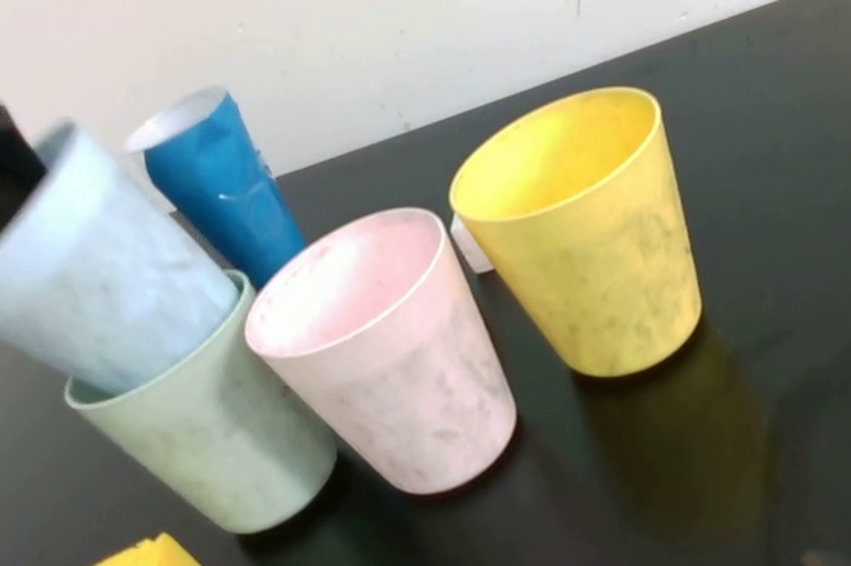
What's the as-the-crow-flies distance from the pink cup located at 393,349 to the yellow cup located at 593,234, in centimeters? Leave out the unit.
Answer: 7.1
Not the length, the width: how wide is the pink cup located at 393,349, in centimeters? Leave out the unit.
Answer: 6.5
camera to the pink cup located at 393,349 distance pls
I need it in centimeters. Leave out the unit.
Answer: 27.9
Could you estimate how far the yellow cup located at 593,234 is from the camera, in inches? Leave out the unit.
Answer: 11.2
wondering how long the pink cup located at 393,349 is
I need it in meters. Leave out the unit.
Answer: 0.102
